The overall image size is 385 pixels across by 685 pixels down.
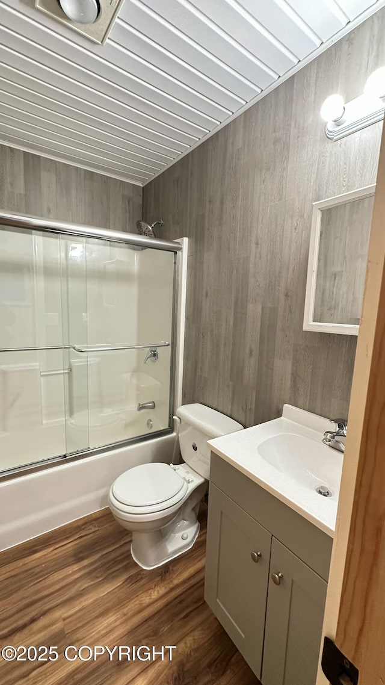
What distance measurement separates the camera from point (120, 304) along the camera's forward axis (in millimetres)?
2408

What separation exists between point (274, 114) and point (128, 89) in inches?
28.6

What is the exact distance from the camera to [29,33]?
1.17m

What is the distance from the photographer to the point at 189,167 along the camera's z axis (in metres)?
1.98

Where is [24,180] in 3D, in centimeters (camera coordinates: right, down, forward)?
(-116, -112, 203)

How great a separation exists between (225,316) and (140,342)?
0.88 m

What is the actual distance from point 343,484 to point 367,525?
46 mm

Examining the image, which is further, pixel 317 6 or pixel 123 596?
pixel 123 596

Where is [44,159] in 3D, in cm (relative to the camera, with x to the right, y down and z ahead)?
(-105, -129, 208)

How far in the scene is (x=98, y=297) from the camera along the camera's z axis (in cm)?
228

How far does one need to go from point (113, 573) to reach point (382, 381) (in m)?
1.75

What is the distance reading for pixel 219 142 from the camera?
1743 millimetres

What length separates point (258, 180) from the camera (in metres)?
1.52

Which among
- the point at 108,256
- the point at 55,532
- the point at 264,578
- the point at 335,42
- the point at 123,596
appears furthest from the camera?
the point at 108,256

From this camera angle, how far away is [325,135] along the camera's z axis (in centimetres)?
121

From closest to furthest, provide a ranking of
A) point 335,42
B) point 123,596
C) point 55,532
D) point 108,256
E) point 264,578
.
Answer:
1. point 264,578
2. point 335,42
3. point 123,596
4. point 55,532
5. point 108,256

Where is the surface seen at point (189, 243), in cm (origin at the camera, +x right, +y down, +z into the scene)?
(-2, -69, 204)

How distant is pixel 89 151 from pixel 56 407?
189cm

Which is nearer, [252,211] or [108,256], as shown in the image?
[252,211]

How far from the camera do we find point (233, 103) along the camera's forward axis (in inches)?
60.7

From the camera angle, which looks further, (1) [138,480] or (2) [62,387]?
(2) [62,387]

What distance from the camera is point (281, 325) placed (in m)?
1.44

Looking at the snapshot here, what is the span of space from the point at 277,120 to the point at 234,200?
405 millimetres
